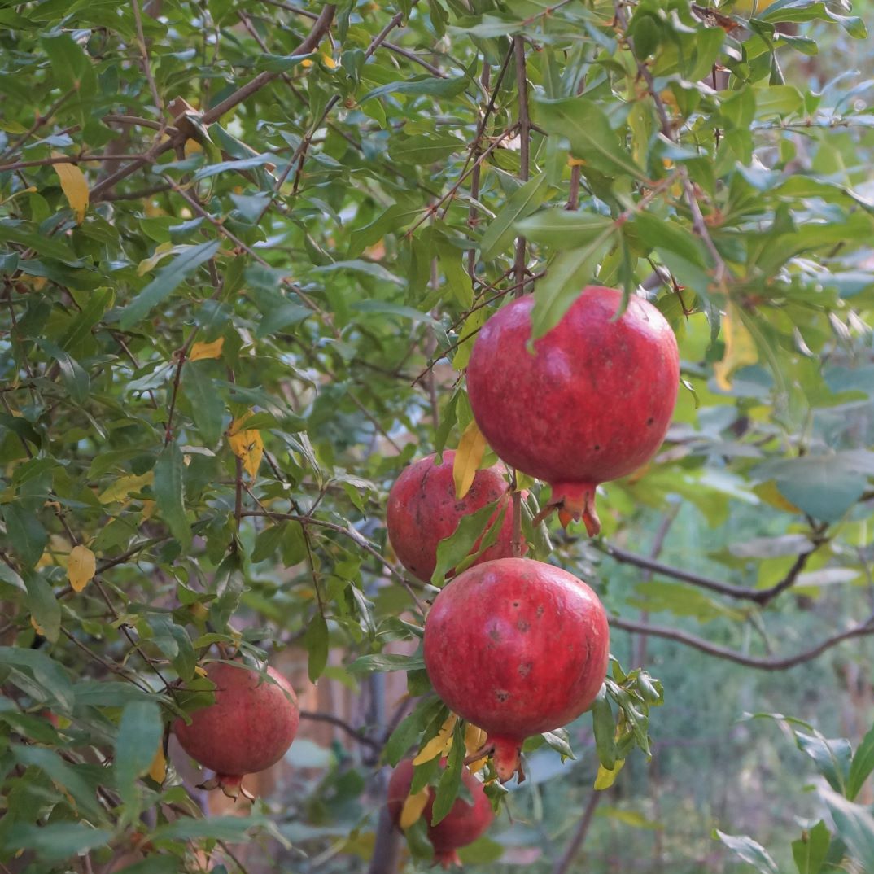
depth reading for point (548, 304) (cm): 64
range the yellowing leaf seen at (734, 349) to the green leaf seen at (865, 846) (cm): 23
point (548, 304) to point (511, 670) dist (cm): 17
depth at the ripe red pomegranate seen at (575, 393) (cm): 69
